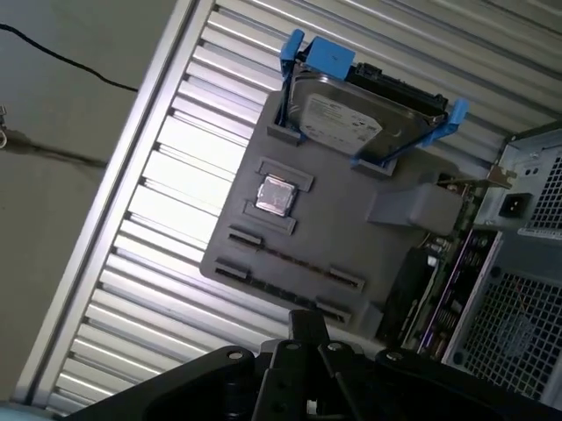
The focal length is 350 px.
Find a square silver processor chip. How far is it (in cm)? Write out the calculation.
Position in the image: (276, 193)
Opposite edges: (258, 189), (292, 202)
Span in pixels = sqrt((292 - 258)**2 + (202 - 189)**2) = 36 px
Real span ~ 3.6 cm
Depth = focal length * real span / span in pixels = 350 * 3.6 / 36 = 35.0 cm
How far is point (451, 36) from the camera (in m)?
0.369
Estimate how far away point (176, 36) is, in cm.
36.0
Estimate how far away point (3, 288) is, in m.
1.162
